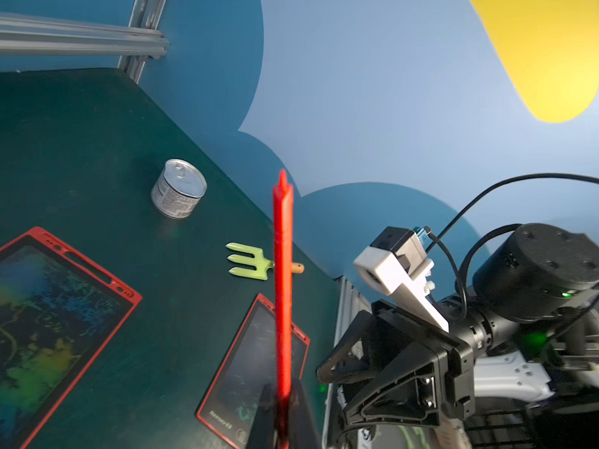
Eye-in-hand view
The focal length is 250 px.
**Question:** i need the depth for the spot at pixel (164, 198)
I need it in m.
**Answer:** 0.392

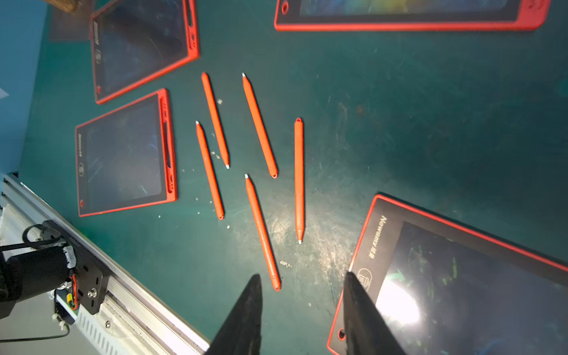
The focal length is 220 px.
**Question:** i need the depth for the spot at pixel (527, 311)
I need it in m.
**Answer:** 0.156

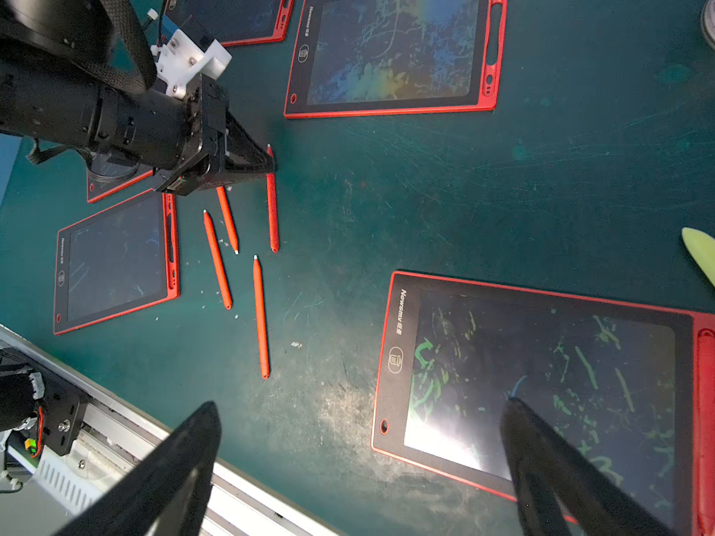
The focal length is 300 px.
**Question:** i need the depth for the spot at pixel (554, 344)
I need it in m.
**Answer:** 0.235

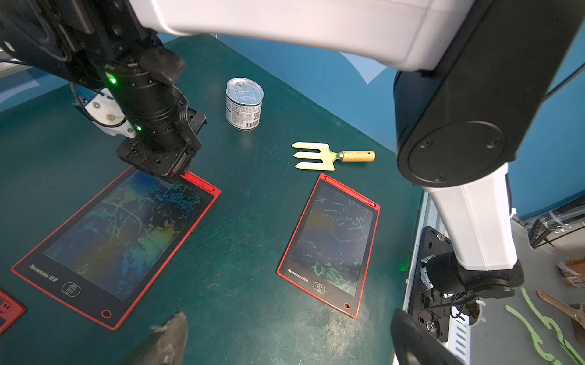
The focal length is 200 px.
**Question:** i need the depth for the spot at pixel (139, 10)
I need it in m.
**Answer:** 0.117

